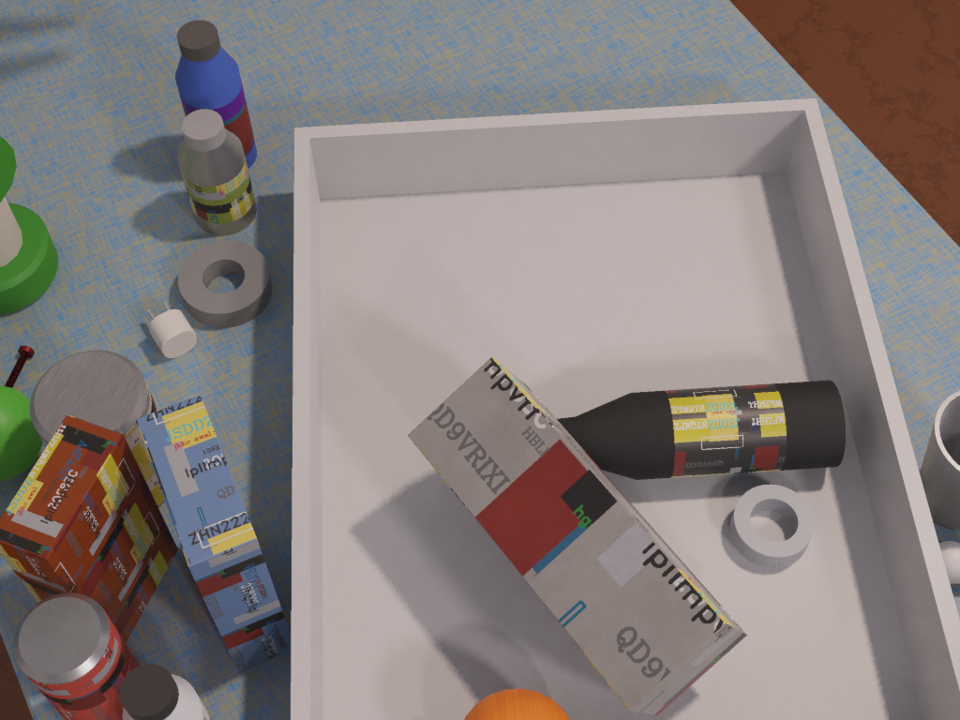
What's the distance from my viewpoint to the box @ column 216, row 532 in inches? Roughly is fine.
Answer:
The box @ column 216, row 532 sits about 29 inches away.
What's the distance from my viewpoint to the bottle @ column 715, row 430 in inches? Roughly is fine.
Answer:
The bottle @ column 715, row 430 sits about 35 inches away.
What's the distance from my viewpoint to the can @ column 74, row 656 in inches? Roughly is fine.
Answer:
The can @ column 74, row 656 sits about 29 inches away.
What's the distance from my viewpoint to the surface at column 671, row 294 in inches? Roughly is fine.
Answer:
The surface at column 671, row 294 sits about 40 inches away.
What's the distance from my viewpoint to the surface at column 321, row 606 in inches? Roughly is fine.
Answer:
The surface at column 321, row 606 sits about 34 inches away.
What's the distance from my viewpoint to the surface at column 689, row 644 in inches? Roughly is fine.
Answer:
The surface at column 689, row 644 sits about 30 inches away.
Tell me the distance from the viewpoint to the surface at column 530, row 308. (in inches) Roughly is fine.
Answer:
Roughly 40 inches from the viewpoint.
